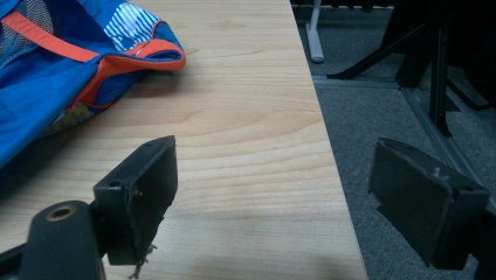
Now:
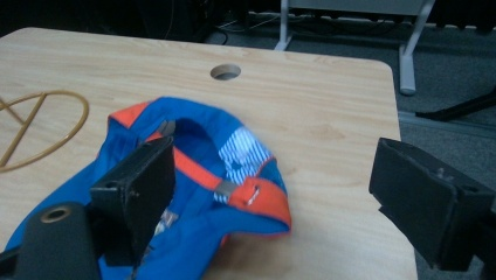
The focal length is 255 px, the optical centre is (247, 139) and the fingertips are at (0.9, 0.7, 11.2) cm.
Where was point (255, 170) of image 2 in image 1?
[147, 38]
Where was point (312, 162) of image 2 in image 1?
[215, 44]
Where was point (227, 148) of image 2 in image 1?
[113, 23]
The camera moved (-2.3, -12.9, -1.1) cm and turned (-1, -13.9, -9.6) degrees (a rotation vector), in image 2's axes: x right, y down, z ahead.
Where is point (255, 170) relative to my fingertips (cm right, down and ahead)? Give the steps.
Same point in image 1: (147, 38)
Lens distortion: small
Without the rotation = (147, 38) rotated by (1, 13.9, 9.6) degrees = (230, 29)
Parallax in y = 29 − 170 = -141 px
Pixels from centre = 29 − 139 = -110 px
Depth = (focal length × move down − pixels from centre × move ahead) ÷ parallax = (255 × (-12.9) − (-110) × (-1.1)) ÷ (-141) = (-3289.5 − 121) ÷ (-141) = -3410.5 ÷ (-141) = 24.2 cm
Right of the camera = (x − centre x) × depth ÷ focal length = (255 − 247) × 24.2 ÷ 255 = 0.8 cm
Down from the camera = (y − centre y) × depth ÷ focal length = (170 − 139) × 24.2 ÷ 255 = 2.9 cm
Offset = (right, down, depth) − fingertips = (0.8, 2.9, 24.2) − (0.9, 0.7, 11.2) = (-0.1, 2.2, 13.0) cm
Between the fingers? no
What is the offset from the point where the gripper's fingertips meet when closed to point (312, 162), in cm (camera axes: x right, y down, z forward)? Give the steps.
Same point in image 1: (215, 44)
Lens distortion: small
Without the rotation = (215, 44) rotated by (1, 13.9, 9.6) degrees = (294, 39)
Parallax in y = 39 − 162 = -123 px
Pixels from centre = 39 − 139 = -100 px
Depth = (focal length × move down − pixels from centre × move ahead) ÷ parallax = (255 × (-12.9) − (-100) × (-1.1)) ÷ (-123) = (-3289.5 − 110) ÷ (-123) = -3399.5 ÷ (-123) = 27.6 cm
Right of the camera = (x − centre x) × depth ÷ focal length = (312 − 247) × 27.6 ÷ 255 = 7.0 cm
Down from the camera = (y − centre y) × depth ÷ focal length = (162 − 139) × 27.6 ÷ 255 = 2.5 cm
Offset = (right, down, depth) − fingertips = (7.0, 2.5, 27.6) − (0.9, 0.7, 11.2) = (6.1, 1.8, 16.4) cm
Between the fingers? no
